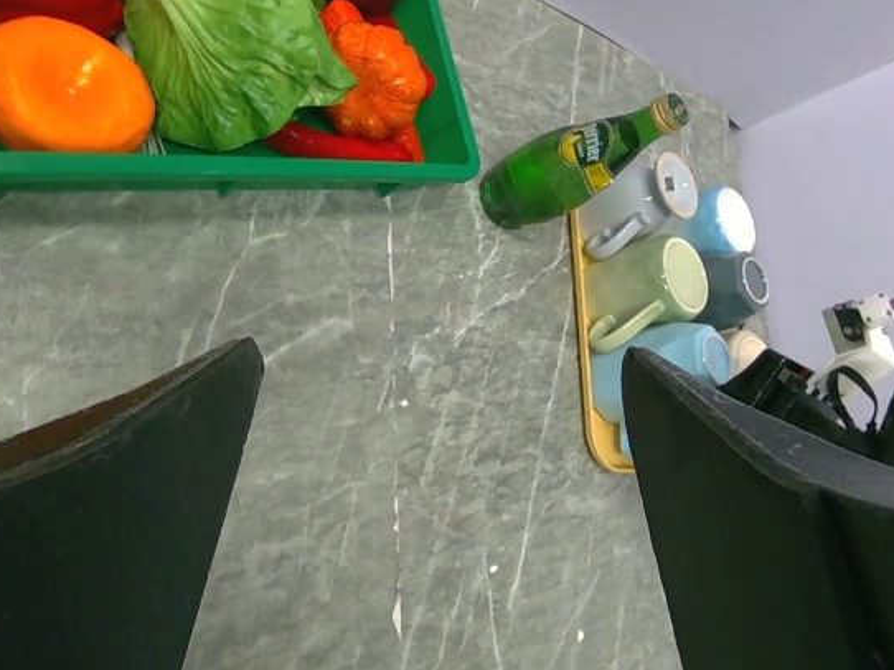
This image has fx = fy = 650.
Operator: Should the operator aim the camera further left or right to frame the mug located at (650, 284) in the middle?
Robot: Right
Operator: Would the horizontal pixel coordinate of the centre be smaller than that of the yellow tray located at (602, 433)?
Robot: Yes
